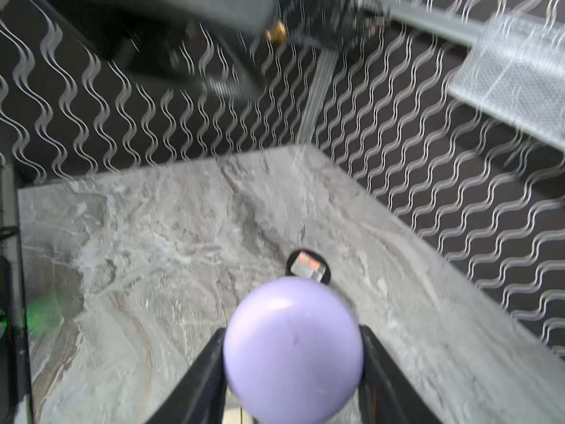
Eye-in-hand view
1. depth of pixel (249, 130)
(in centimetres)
I'd estimate 71.8 centimetres.
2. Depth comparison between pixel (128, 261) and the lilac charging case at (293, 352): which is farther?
The farther one is pixel (128, 261).
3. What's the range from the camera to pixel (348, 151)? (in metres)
Somewhere near 0.753 metres.
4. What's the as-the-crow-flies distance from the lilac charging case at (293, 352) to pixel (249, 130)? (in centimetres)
My estimate is 70.7 centimetres.
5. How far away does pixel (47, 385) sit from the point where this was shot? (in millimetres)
Estimated at 264 millimetres.
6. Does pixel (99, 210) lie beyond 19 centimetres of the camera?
Yes.
